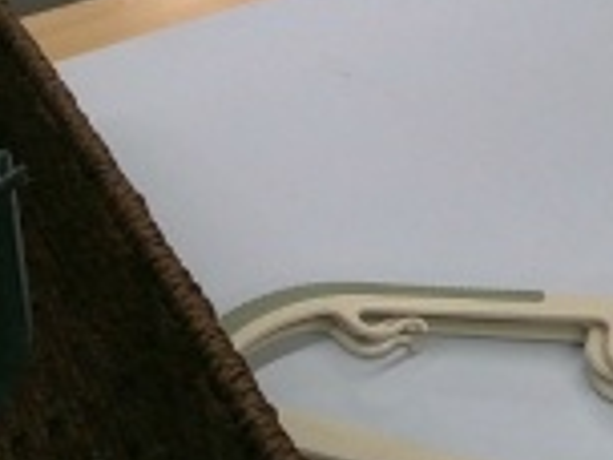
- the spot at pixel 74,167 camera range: 0.228 m
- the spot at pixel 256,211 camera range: 0.376 m
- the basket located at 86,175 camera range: 0.215 m
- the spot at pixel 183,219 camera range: 0.373 m
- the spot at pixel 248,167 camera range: 0.397 m
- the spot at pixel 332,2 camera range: 0.509 m
